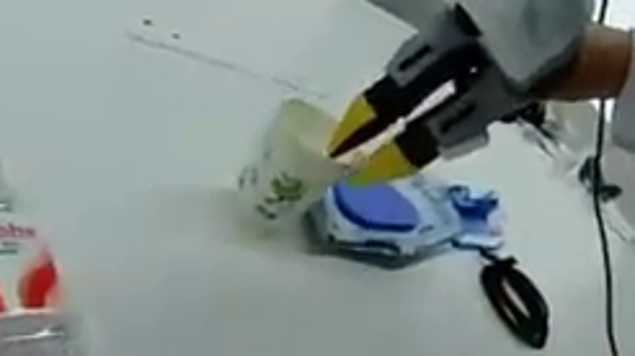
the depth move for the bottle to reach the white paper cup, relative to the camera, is farther
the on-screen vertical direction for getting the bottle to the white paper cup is up
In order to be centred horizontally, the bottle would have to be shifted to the right.
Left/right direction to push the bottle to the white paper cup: right.
